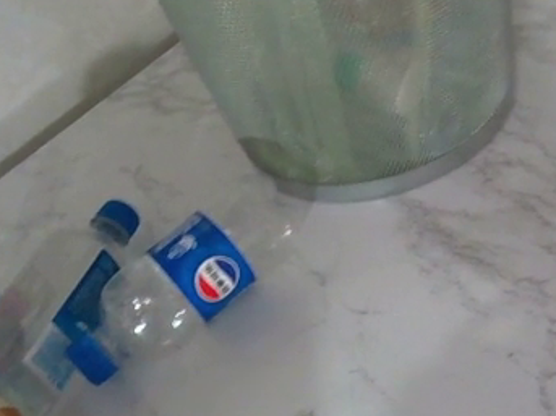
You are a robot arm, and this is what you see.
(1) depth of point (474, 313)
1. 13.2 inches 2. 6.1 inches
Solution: 1
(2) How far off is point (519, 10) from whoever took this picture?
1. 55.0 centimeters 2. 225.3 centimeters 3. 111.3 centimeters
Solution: 1
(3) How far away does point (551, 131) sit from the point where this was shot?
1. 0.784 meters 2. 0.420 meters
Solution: 2
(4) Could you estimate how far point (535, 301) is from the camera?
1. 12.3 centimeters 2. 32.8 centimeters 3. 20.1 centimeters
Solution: 2
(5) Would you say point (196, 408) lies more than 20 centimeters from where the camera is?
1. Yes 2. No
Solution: 1
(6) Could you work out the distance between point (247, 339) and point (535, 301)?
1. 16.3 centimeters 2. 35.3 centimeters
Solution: 1
